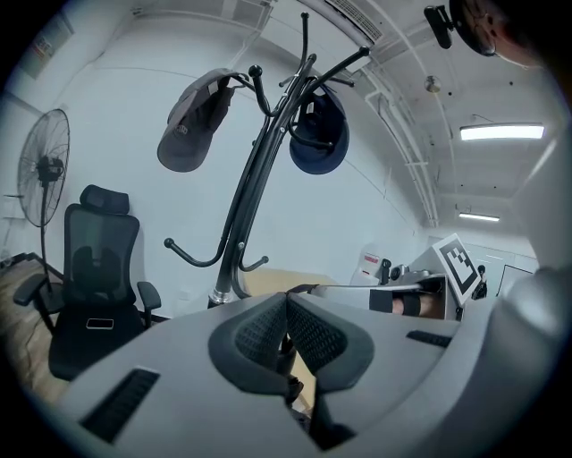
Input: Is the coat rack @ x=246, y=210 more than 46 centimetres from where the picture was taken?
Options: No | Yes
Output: No
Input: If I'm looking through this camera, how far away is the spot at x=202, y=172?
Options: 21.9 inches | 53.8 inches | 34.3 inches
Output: 34.3 inches
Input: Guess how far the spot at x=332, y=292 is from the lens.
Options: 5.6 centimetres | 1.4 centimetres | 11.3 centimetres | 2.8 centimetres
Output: 11.3 centimetres
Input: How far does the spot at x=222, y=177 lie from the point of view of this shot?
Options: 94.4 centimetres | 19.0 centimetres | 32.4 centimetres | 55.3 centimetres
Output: 94.4 centimetres
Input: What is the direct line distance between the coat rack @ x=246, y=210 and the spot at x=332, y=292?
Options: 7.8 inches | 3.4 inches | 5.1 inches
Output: 7.8 inches
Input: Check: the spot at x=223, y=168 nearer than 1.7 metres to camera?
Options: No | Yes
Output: Yes
